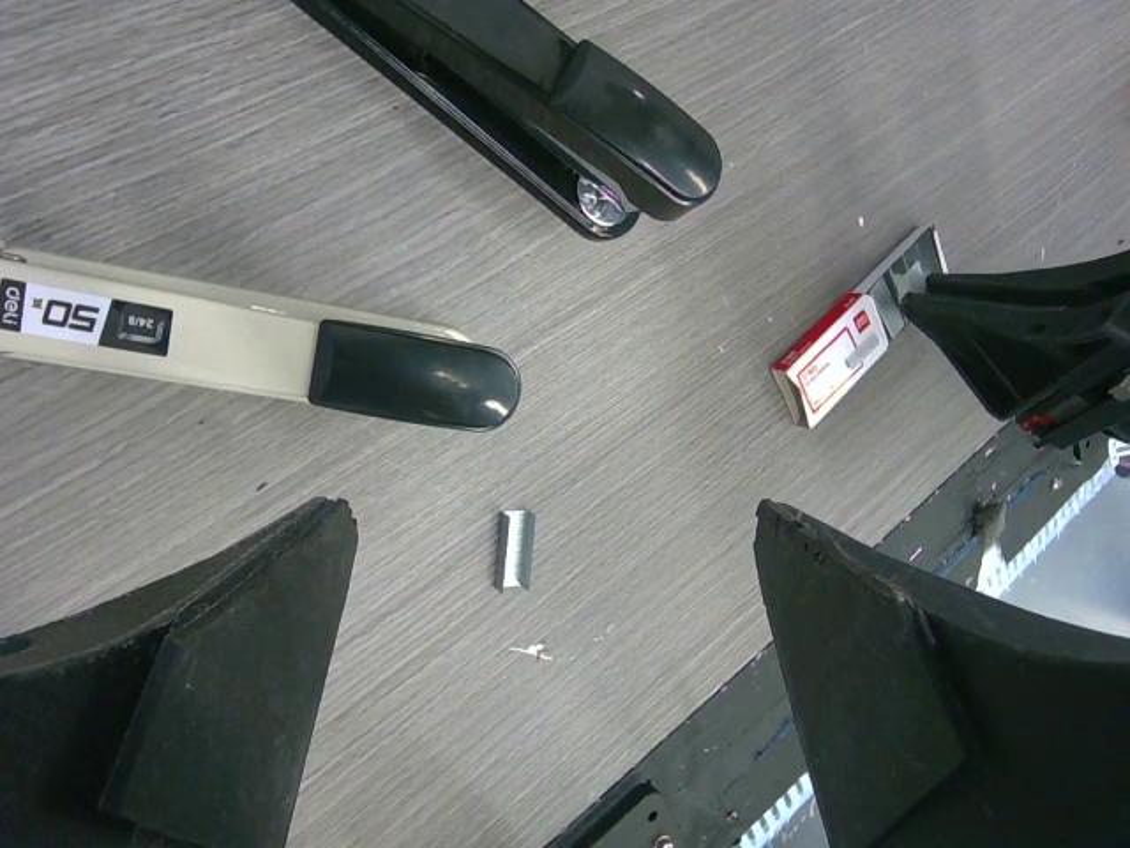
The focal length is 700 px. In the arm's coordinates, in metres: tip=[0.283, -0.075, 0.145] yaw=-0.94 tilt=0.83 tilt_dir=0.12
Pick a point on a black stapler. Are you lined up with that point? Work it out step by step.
Black stapler: at (562, 115)
Going straight down, the gripper lands at: (388, 421)
Offset right in the image ≈ 0.042 m
Offset up in the image ≈ 0.101 m
Image right, in the arm's axes = (cos(yaw), sin(yaw)) = (cos(-0.94), sin(-0.94)) = (0.590, -0.808)
Image up, in the arm's axes = (-sin(yaw), cos(yaw)) = (0.808, 0.590)
Move = offset right × image right + offset up × image up = 0.042 × (0.590, -0.808) + 0.101 × (0.808, 0.590) = (0.106, 0.026) m
Goal = tip + move = (0.283, -0.075) + (0.106, 0.026) = (0.389, -0.049) m
Distance to move = √(0.106² + 0.026²) = 0.109 m
Lined up (within 0.02 m)? 0.109 ≥ 0.02, so no
